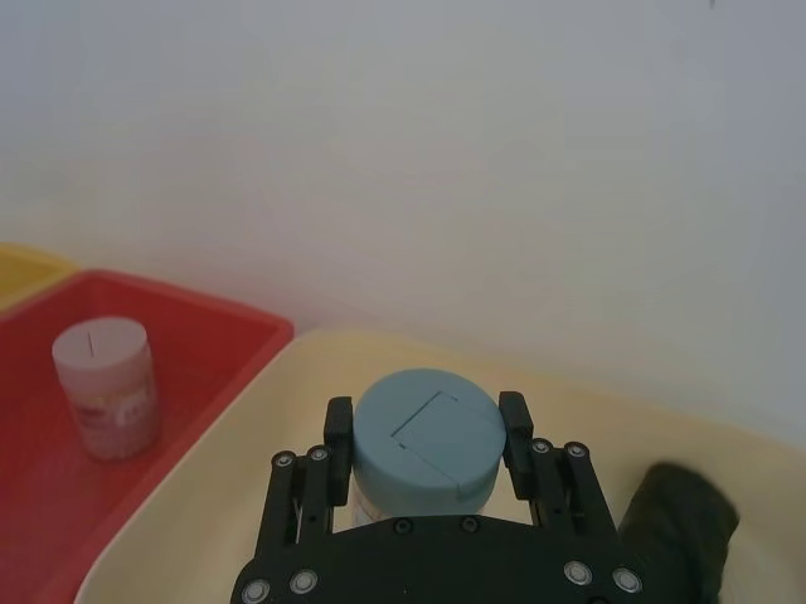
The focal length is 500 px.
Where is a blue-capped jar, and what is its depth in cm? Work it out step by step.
Pixel: (428, 439)
Edge pixels: (354, 442), (504, 442)
Size in pixels = 504 - 354 = 150 px
Real size: about 4.6 cm
Depth = focal length * real size / size in pixels = 500 * 4.6 / 150 = 15.3 cm
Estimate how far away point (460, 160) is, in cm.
34.3
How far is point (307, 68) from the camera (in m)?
0.351
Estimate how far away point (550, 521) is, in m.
0.129
